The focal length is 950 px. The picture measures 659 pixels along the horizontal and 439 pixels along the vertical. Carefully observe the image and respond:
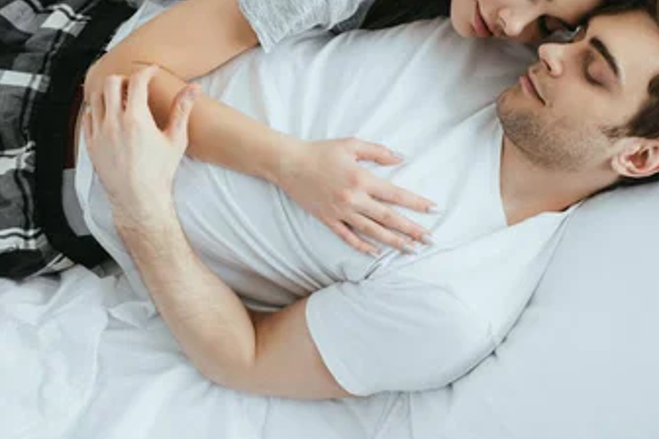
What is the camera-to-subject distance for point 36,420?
3.55ft

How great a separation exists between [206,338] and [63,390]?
0.17m

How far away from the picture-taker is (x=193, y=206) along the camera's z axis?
1.14m

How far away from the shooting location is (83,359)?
113 cm

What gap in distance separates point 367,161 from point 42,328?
0.45 meters

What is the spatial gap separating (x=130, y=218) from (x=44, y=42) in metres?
0.29

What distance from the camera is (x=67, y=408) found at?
1.09m

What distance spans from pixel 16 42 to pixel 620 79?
0.76 m

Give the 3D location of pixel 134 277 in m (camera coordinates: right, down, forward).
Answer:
(-0.25, 0.07, 1.21)

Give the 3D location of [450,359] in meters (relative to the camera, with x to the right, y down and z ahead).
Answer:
(0.13, 0.15, 1.03)

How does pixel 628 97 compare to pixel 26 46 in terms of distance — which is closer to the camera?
pixel 628 97

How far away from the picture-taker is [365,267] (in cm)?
106

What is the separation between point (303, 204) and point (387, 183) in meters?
0.10

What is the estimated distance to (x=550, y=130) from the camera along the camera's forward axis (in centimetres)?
105

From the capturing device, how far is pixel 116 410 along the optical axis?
1.11 metres

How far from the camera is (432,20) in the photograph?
124 cm

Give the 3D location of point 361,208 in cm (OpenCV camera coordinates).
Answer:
(4, -1, 104)

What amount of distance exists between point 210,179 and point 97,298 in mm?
225

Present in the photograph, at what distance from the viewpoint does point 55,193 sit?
1200mm

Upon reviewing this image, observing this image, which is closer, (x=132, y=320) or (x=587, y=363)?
(x=587, y=363)
